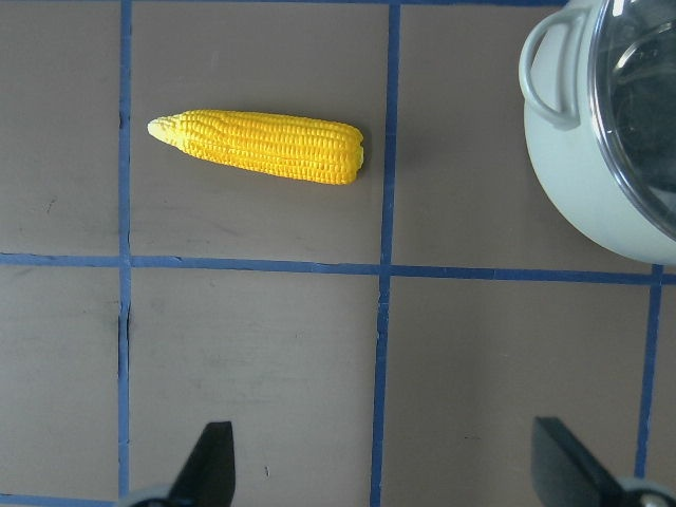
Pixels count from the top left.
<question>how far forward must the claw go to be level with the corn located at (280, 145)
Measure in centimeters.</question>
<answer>25 centimeters</answer>
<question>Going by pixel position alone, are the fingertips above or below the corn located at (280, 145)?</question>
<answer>below</answer>
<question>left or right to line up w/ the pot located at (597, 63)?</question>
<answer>right</answer>
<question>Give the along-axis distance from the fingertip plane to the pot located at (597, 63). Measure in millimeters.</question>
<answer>147 millimeters</answer>
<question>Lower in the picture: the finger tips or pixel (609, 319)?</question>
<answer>the finger tips</answer>
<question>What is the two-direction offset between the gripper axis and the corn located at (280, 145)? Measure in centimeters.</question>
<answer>6 centimeters left and 12 centimeters up</answer>
